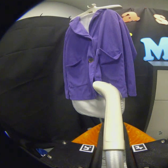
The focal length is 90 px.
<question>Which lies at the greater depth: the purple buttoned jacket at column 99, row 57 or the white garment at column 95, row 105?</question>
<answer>white garment</answer>
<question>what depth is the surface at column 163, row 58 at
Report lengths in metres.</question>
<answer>0.527</answer>
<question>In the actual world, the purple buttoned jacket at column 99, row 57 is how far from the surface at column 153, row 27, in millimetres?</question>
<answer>850</answer>
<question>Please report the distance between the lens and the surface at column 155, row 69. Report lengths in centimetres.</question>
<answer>22.4</answer>
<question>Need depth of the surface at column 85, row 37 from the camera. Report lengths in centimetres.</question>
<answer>35.9</answer>
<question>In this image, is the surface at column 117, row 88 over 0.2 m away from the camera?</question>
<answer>Yep.</answer>
